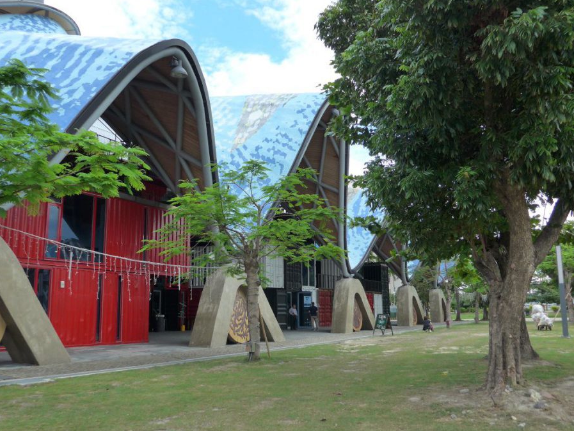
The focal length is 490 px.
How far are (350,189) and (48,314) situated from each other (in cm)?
3971

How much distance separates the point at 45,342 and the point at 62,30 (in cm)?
2287

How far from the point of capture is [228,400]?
864 cm

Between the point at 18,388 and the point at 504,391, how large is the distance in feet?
28.8

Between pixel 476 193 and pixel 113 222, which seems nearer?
pixel 476 193

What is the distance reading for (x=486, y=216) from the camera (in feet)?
25.5

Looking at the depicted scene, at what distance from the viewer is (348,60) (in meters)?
9.41

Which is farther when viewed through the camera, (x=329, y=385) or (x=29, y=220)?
(x=29, y=220)

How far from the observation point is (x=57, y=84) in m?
15.0

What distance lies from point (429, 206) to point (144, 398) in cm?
632

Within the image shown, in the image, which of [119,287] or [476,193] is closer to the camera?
[476,193]

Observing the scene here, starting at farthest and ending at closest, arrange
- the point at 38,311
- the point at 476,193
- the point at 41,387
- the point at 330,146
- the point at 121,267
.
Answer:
1. the point at 330,146
2. the point at 121,267
3. the point at 38,311
4. the point at 41,387
5. the point at 476,193

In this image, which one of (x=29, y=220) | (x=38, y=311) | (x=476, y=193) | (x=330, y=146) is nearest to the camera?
(x=476, y=193)

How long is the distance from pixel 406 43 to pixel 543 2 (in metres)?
2.05

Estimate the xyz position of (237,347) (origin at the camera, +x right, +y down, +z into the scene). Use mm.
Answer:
(-1923, 5065, 19011)

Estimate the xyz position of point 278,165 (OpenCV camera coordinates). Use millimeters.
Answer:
(-433, -2569, 25377)

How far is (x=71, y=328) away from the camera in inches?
737

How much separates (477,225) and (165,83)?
14469 millimetres

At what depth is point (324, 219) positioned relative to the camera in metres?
15.9

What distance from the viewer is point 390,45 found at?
8.76m

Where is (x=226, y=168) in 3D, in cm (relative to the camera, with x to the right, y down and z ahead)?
(-292, -225, 2364)

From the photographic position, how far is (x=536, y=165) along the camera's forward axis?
23.2 ft

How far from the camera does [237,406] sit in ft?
26.7
